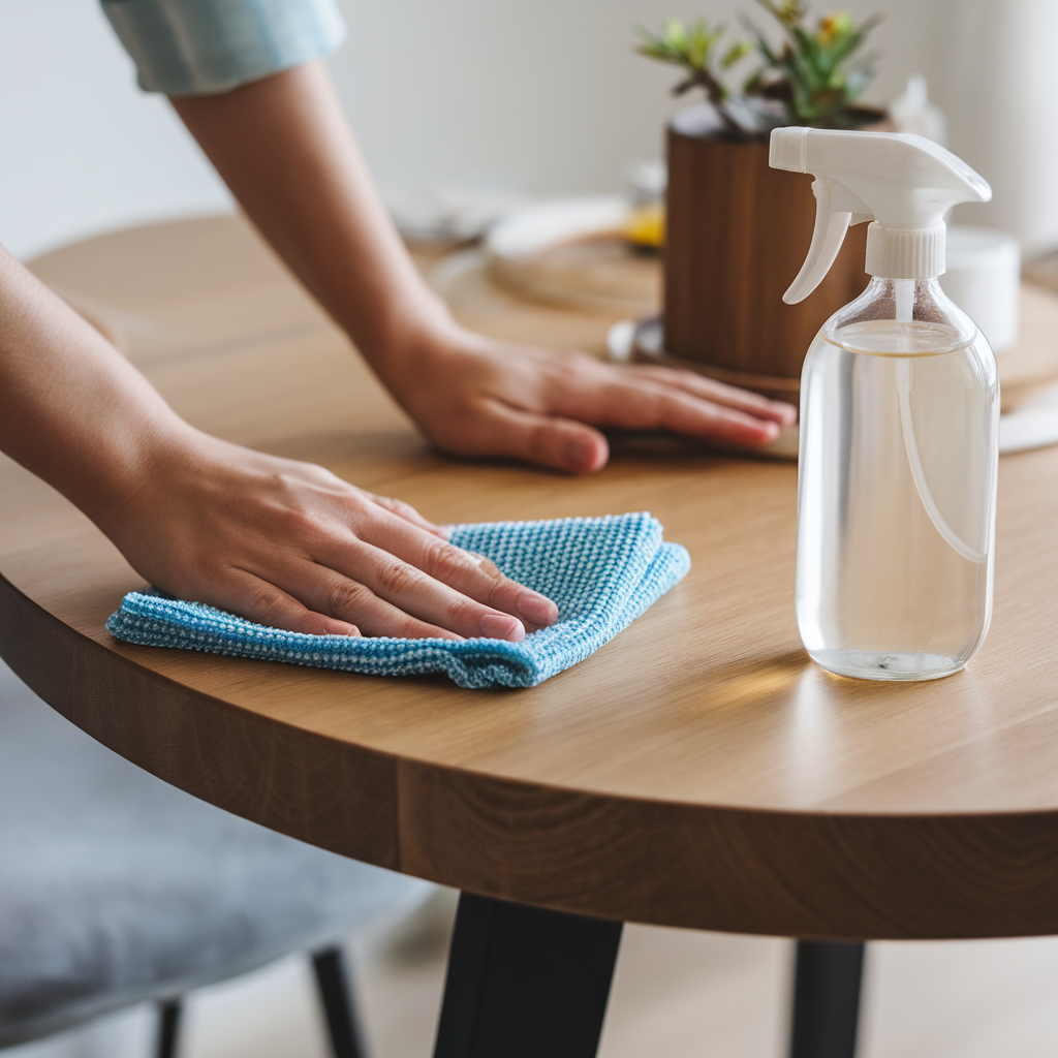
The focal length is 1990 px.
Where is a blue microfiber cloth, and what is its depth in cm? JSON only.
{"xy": [522, 552], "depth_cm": 86.3}
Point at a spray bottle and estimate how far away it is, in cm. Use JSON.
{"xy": [892, 421], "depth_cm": 75.9}
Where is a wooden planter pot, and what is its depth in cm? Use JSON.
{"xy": [743, 260], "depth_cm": 104.6}
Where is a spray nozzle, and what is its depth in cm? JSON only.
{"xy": [878, 196], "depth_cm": 72.9}
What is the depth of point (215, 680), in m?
0.784
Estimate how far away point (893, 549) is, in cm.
76.6
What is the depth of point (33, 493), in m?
0.978
